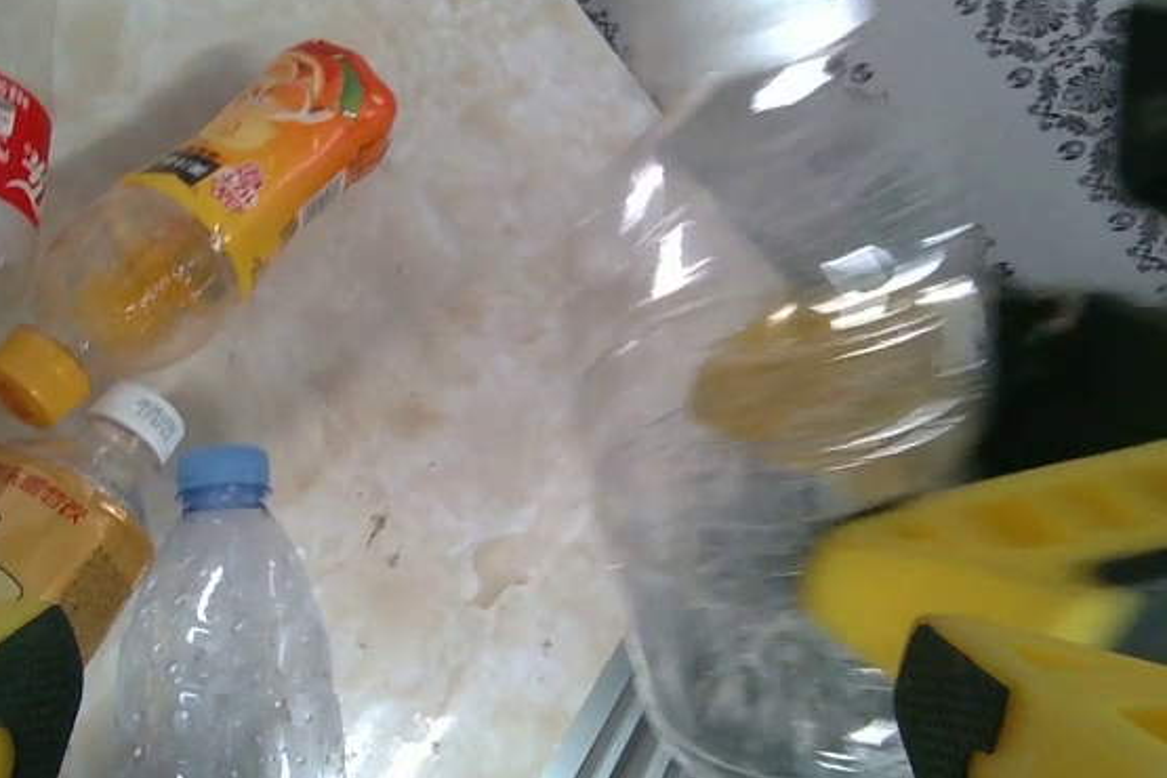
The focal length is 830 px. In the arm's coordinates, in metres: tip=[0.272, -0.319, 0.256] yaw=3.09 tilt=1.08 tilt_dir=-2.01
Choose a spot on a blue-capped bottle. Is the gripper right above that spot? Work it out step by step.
Blue-capped bottle: pixel (230, 739)
Where the gripper would land: (68, 742)
Error right in the image ≈ 0.036 m
Error up in the image ≈ 0.001 m
Image right, in the arm's axes = (cos(yaw), sin(yaw)) = (cos(3.09), sin(3.09)) = (-0.999, 0.052)
Image up, in the arm's axes = (-sin(yaw), cos(yaw)) = (-0.052, -0.999)
Move = error right * image right + error up * image up = 0.036 * (-0.999, 0.052) + 0.001 * (-0.052, -0.999) = (-0.036, 0.001) m
New position = tip + move = (0.272, -0.319) + (-0.036, 0.001) = (0.236, -0.318) m
Length of the move = sqrt((-0.036)^2 + 0.001^2) = 0.036 m
Lined up (within 0.02 m)? 0.036 >= 0.02, so no
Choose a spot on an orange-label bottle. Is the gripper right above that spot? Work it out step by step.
Orange-label bottle: pixel (15, 528)
Where the gripper would land: (68, 742)
Error right in the image ≈ -0.037 m
Error up in the image ≈ 0.049 m
Image right, in the arm's axes = (cos(yaw), sin(yaw)) = (cos(3.09), sin(3.09)) = (-0.999, 0.052)
Image up, in the arm's axes = (-sin(yaw), cos(yaw)) = (-0.052, -0.999)
Move = error right * image right + error up * image up = -0.037 * (-0.999, 0.052) + 0.049 * (-0.052, -0.999) = (0.034, -0.051) m
New position = tip + move = (0.272, -0.319) + (0.034, -0.051) = (0.306, -0.370) m
Length of the move = sqrt(0.034^2 + (-0.051)^2) = 0.061 m
Lined up (within 0.02 m)? 0.061 >= 0.02, so no
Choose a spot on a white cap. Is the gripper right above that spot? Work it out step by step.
White cap: pixel (131, 404)
Where the gripper would land: (68, 742)
Error right in the image ≈ -0.011 m, after correcting for the viewing angle (in raw pixels, the point is right of the landing spot)
Error up in the image ≈ 0.100 m
Image right, in the arm's axes = (cos(yaw), sin(yaw)) = (cos(3.09), sin(3.09)) = (-0.999, 0.052)
Image up, in the arm's axes = (-sin(yaw), cos(yaw)) = (-0.052, -0.999)
Move = error right * image right + error up * image up = -0.011 * (-0.999, 0.052) + 0.100 * (-0.052, -0.999) = (0.006, -0.100) m
New position = tip + move = (0.272, -0.319) + (0.006, -0.100) = (0.278, -0.419) m
Length of the move = sqrt(0.006^2 + (-0.100)^2) = 0.100 m
Lined up (within 0.02 m)? 0.100 >= 0.02, so no
